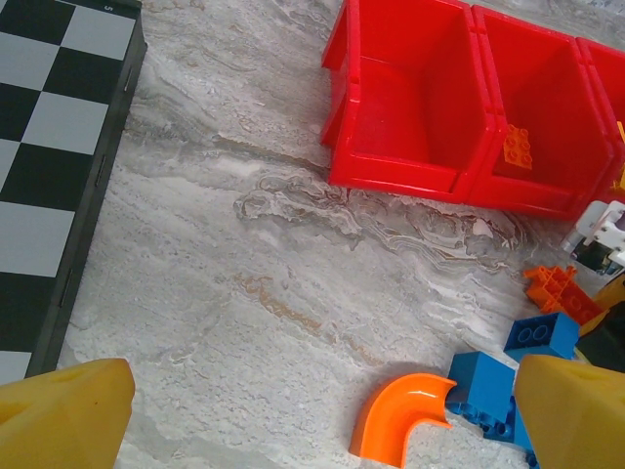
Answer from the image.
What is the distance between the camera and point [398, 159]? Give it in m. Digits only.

0.299

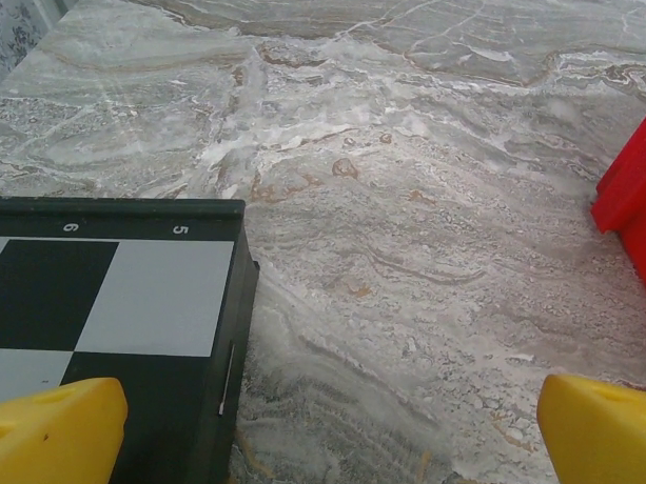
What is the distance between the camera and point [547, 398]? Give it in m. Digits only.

0.089

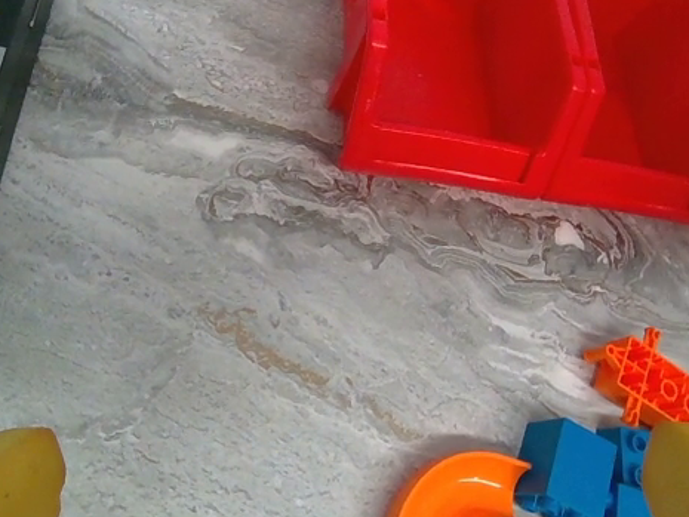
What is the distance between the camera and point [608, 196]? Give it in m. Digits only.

0.342

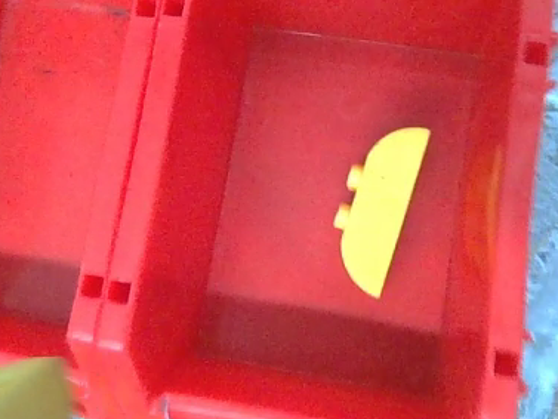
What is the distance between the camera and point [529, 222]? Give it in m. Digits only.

0.163

